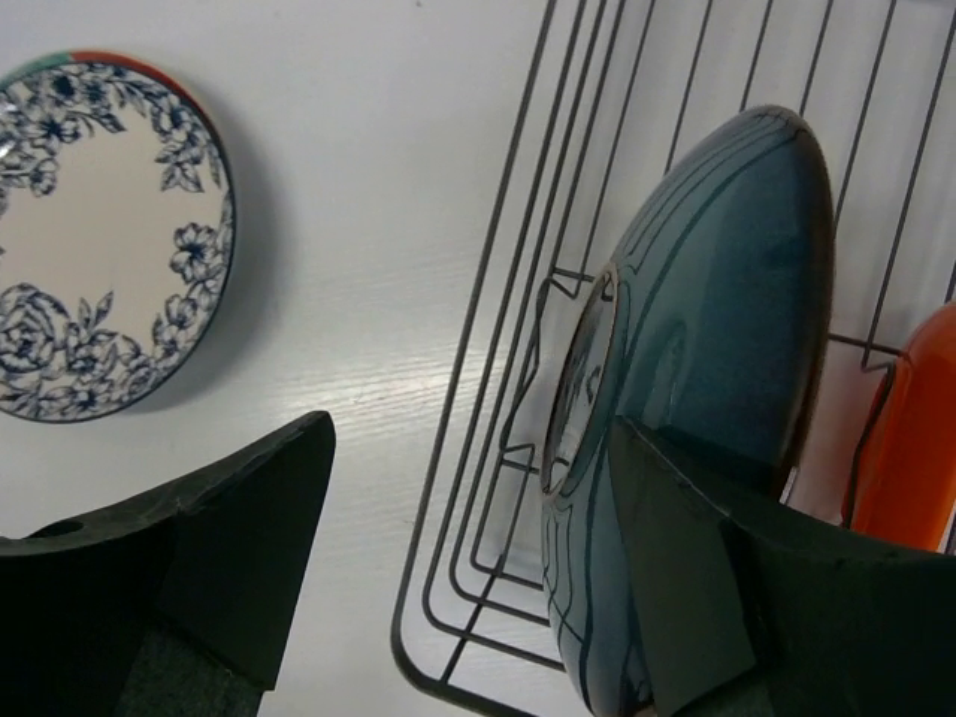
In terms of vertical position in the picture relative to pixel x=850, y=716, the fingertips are further up.
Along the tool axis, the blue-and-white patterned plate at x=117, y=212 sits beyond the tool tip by 0.211 m.
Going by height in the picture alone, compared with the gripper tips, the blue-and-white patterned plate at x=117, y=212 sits higher.
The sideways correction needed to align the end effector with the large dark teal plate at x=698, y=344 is 0.050 m to the right.
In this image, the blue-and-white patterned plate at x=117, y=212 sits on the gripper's left.
